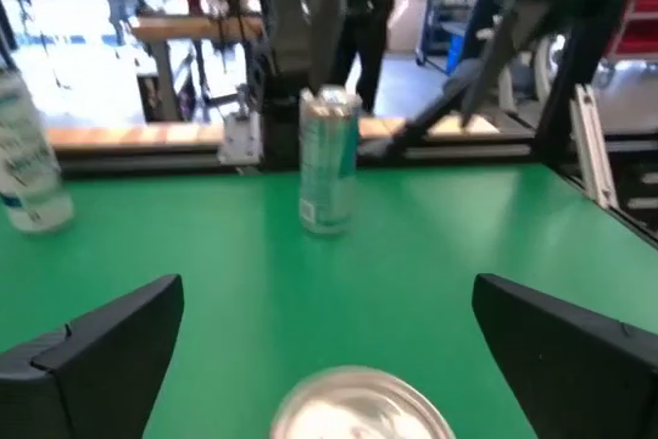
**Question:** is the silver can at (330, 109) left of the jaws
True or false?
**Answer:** false

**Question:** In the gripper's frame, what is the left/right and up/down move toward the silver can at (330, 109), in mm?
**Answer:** The gripper should go 21 millimetres right and 32 millimetres up.

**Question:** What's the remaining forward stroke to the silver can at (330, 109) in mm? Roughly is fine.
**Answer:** 253 millimetres along the approach axis.

